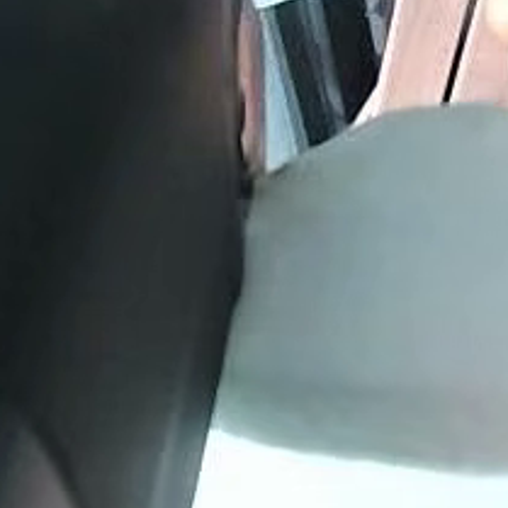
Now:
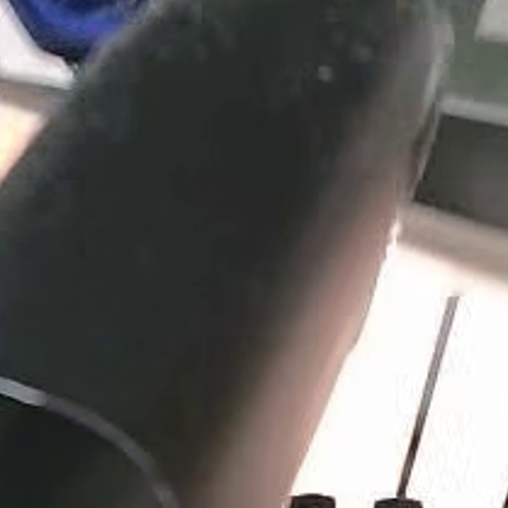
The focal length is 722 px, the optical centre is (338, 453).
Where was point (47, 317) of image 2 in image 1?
on the gripper
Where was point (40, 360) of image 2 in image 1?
on the gripper
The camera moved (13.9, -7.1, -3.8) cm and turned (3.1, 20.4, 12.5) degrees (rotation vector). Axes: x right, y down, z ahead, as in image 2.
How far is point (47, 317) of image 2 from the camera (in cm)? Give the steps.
Same point in image 1: it moves with the camera, so can't triangulate
Depth: about 5.6 cm
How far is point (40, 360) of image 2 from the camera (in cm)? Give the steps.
Same point in image 1: it moves with the camera, so can't triangulate
Depth: about 5.4 cm
